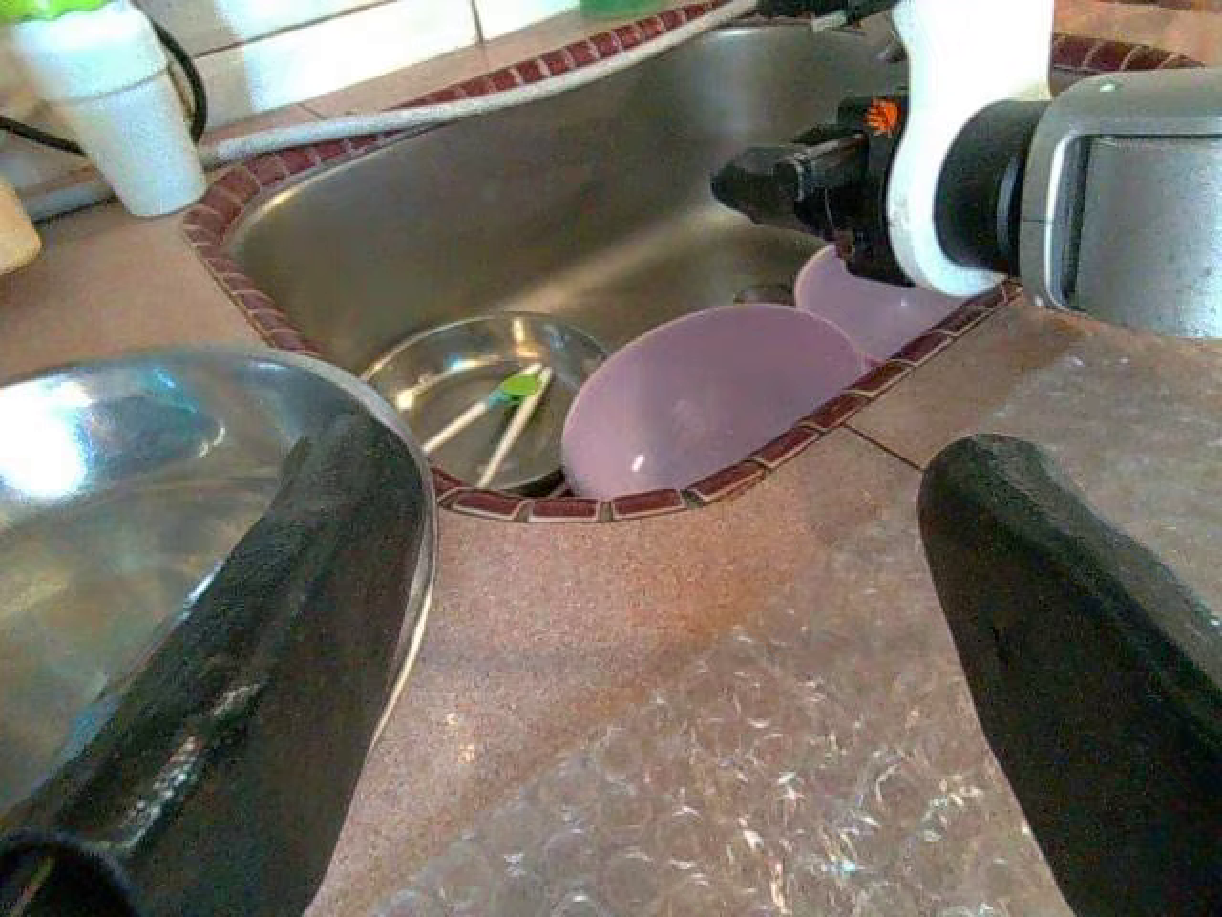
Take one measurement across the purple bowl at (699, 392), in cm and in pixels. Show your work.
Actual size ≈ 15.1 cm
Endpoints: (563, 461), (833, 326)
Apparent size = √((833 − 563)² + (461 − 326)²) = 302 px
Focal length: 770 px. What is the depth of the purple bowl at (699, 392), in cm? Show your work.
Distance from the camera = focal length × actual size / apparent size = 770 × 15.1 / 302 = 38.5 cm
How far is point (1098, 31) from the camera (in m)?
0.41
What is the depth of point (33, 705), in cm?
17.6
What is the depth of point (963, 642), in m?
0.09
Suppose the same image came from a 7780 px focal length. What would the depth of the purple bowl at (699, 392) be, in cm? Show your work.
Distance from the camera = focal length × actual size / apparent size = 7780 × 15.1 / 302 = 389.0 cm
